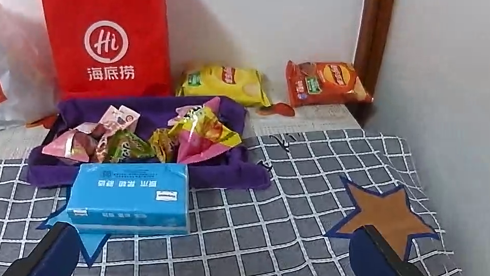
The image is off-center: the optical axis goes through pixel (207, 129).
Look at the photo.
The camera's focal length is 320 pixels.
Prompt: In inches, what is the displacement from the camera's optical center to the snack packets? Use the axes x right, y up, z backward.
Response: -3.5, -0.3, -19.0

Prompt: Suppose the camera sits at the origin with axes x right, y up, z backward. Where, in inches, is the tissue pack?
Response: -4.0, -3.2, -14.8

